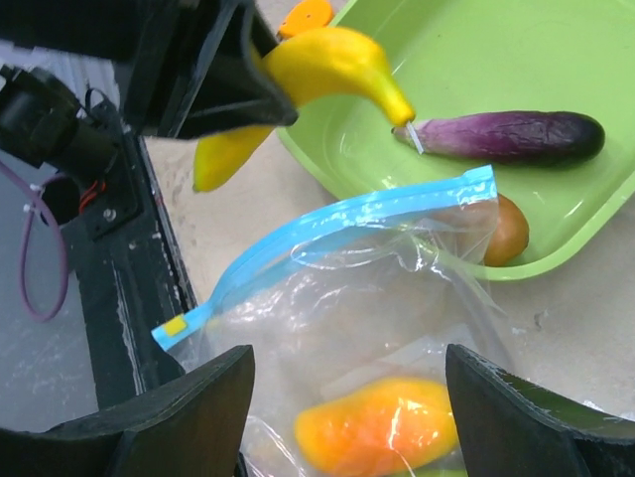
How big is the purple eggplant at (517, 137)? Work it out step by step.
Physical size: about 17.2 cm
Endpoints: (393, 134), (603, 140)
Apparent size = sqrt((603 - 393)^2 + (140 - 134)^2) = 210 px
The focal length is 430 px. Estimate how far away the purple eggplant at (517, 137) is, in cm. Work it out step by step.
Depth = focal length * physical size / apparent size = 430 * 17.2 / 210 = 35.2 cm
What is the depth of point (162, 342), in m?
0.297
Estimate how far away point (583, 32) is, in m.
0.386
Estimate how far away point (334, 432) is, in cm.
27.8
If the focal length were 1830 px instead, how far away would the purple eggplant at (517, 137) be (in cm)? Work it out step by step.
Depth = focal length * physical size / apparent size = 1830 * 17.2 / 210 = 149.9 cm
